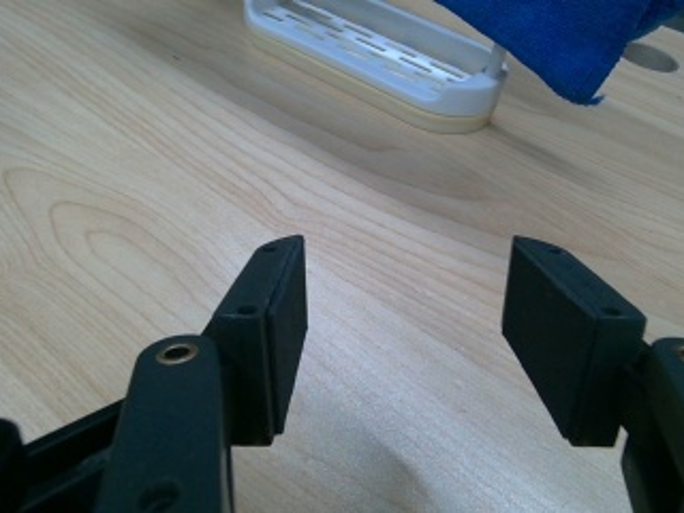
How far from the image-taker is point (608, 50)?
0.570 feet

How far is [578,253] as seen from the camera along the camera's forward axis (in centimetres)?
19.3

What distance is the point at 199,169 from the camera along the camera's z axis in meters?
0.205

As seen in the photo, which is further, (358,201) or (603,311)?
(358,201)

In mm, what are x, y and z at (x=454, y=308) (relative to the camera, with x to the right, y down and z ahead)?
(41, 19, 168)

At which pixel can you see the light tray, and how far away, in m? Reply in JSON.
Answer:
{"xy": [377, 54], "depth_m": 0.266}

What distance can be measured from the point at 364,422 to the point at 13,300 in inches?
4.67

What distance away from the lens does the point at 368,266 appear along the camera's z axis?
17.7 centimetres

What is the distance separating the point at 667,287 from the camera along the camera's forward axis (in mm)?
185

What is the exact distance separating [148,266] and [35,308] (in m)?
0.036

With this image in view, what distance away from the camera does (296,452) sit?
131 millimetres

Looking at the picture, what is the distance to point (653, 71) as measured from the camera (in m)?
0.327

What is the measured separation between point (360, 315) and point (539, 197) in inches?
4.44

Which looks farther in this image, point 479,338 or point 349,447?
point 479,338

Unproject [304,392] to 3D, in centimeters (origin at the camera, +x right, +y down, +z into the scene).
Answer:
(-1.1, 4.2, 14.3)

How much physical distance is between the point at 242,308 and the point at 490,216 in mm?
153

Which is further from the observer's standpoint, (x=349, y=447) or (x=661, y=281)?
(x=661, y=281)

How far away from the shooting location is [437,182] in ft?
0.705
